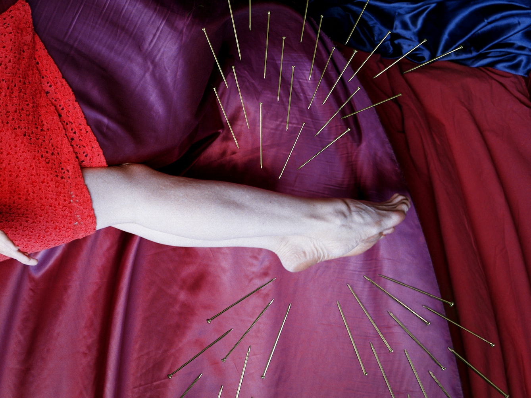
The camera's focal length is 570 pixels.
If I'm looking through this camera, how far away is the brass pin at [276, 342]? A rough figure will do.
923mm
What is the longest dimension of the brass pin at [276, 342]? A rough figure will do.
127mm
